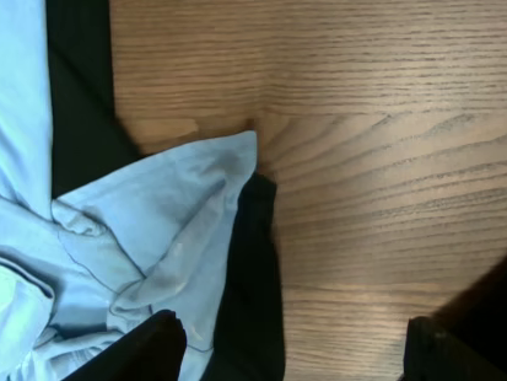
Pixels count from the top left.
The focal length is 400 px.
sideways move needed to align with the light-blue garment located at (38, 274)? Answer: 0.187 m to the left
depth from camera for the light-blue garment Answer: 0.289 m
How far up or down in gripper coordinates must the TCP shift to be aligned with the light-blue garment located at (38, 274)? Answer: 0.110 m down
